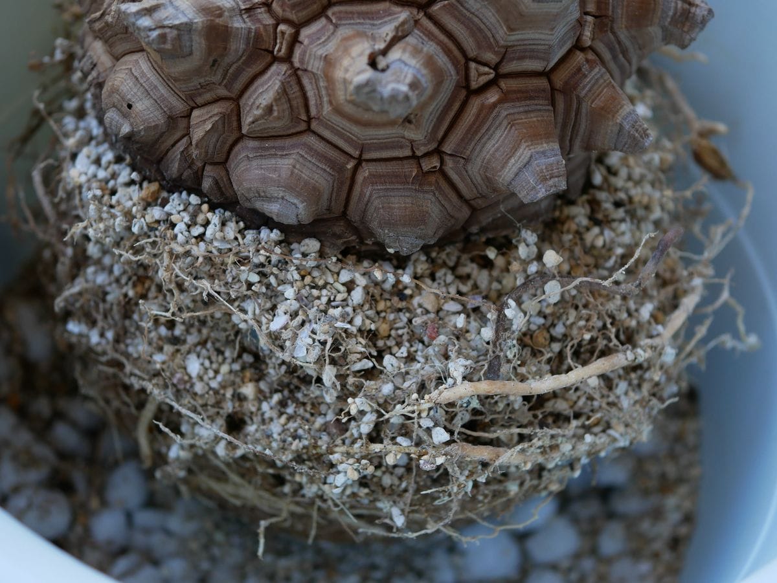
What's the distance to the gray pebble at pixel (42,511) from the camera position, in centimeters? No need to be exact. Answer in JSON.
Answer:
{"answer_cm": 26}
